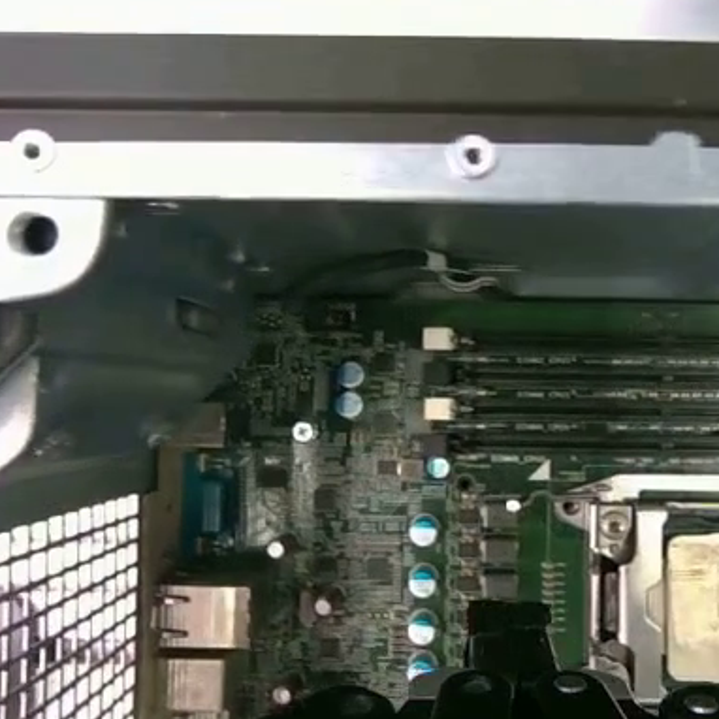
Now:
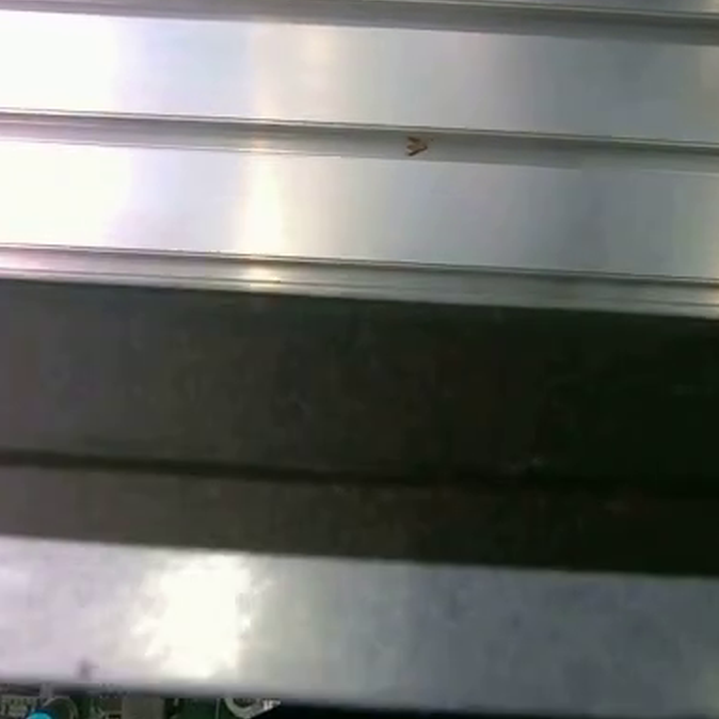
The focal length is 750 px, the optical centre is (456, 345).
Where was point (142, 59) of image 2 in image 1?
[416, 12]
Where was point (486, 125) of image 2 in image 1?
hidden
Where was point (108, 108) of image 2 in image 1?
hidden
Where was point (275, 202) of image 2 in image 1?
hidden
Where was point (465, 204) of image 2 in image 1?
hidden
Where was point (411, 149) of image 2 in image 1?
hidden
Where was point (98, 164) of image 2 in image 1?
hidden
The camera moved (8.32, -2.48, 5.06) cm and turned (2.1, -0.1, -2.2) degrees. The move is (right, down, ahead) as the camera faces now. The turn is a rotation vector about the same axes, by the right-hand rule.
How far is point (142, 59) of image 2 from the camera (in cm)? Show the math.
Same point in image 1: (416, 12)
Lens distortion: small
Without the rotation = (416, 12) rotated by (-2.1, 0.1, 2.2) degrees = (430, 43)
Parallax in x = 430 - 142 = 288 px
Pixels from centre = 430 - 456 = -26 px
Depth = (focal length · move right - pixels from centre · move ahead) / parallax = (750 · 8.32 - (-26) · 5.06) / 288 = (6240 - (-131.56)) / 288 = 6371.56 / 288 = 22.1 cm
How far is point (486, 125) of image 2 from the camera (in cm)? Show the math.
Same point in image 1: hidden, so can't triangulate
Estimated depth ≈ 21.9 cm
